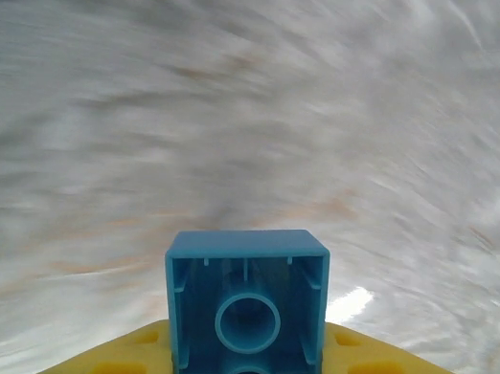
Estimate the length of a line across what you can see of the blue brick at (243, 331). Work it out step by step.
Actual span ≈ 2.9 cm
Edge pixels: (170, 331), (323, 331)
Span in pixels = 323 - 170 = 153 px
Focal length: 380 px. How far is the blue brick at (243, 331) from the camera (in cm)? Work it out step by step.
Distance = focal length × actual span / span in pixels = 380 × 2.9 / 153 = 7.2 cm
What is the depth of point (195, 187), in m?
0.17
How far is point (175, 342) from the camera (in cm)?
7.1
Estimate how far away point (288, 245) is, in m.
0.07
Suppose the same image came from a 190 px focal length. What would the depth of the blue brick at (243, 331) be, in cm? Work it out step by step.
Distance = focal length × actual span / span in pixels = 190 × 2.9 / 153 = 3.6 cm
